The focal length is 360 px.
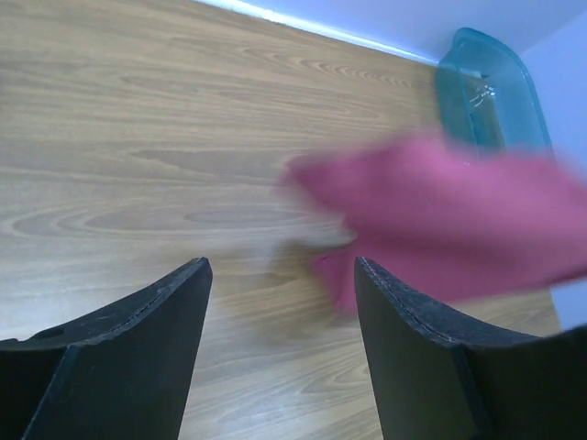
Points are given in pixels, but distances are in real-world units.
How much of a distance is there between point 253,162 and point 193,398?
27.6cm

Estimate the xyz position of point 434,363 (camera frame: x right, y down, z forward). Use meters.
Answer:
(0.026, 0.026, 0.067)

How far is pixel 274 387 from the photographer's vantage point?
1.291 feet

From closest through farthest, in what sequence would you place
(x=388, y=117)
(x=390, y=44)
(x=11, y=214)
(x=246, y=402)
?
(x=11, y=214) < (x=246, y=402) < (x=388, y=117) < (x=390, y=44)

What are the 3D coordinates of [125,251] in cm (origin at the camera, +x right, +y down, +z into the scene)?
(-17.2, 2.7, 36.0)

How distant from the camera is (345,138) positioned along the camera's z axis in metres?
0.546

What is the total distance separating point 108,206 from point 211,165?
123mm

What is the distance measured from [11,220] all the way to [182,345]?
30.6cm

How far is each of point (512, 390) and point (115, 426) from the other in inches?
2.96

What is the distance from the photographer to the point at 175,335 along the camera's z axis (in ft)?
0.354

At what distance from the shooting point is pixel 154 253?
1.222 ft

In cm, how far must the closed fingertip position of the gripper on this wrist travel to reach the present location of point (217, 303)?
26.2

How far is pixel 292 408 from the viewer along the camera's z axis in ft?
1.302

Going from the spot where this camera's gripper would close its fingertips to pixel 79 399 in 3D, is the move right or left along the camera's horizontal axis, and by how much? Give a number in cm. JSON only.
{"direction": "left", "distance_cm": 3.2}

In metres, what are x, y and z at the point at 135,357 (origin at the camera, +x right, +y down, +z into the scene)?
(-0.037, 0.030, 0.082)

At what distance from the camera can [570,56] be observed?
69.3 centimetres

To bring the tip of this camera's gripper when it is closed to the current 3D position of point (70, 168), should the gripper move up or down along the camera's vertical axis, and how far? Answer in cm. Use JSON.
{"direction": "up", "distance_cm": 7.3}

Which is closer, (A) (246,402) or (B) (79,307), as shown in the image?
(B) (79,307)

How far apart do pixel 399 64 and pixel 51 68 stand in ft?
1.808

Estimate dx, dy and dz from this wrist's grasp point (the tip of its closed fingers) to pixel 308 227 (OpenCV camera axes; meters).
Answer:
(0.022, -0.013, 0.321)

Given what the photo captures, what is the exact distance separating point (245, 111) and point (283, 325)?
27.8cm

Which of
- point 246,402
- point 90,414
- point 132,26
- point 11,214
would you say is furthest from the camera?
point 132,26

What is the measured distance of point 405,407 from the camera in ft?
0.278

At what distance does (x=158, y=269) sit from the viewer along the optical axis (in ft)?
1.212

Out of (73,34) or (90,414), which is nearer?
(90,414)

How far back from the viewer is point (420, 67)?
2.274 ft

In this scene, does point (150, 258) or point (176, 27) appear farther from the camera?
point (176, 27)
